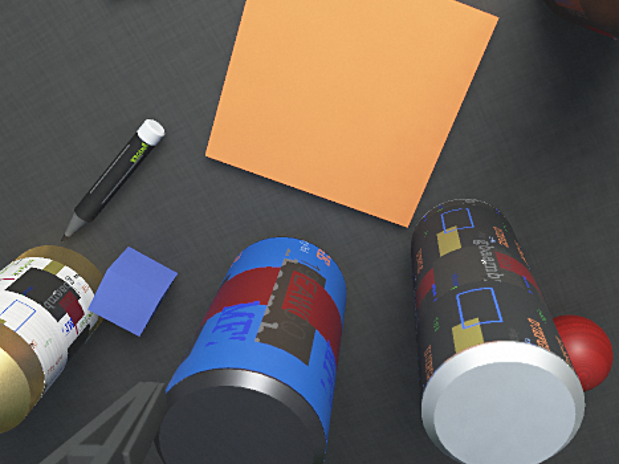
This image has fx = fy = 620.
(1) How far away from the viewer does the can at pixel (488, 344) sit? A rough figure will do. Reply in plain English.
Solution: 190 millimeters, roughly.
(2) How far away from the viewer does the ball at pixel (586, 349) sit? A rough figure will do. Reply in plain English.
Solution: 294 millimeters, roughly.
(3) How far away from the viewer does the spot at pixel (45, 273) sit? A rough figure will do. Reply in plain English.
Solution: 322 millimeters, roughly.
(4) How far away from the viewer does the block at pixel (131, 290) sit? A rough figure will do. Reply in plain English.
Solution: 322 millimeters, roughly.
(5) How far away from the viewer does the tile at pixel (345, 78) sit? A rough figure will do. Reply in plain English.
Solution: 286 millimeters, roughly.
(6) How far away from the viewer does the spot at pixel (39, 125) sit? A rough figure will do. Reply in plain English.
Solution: 320 millimeters, roughly.
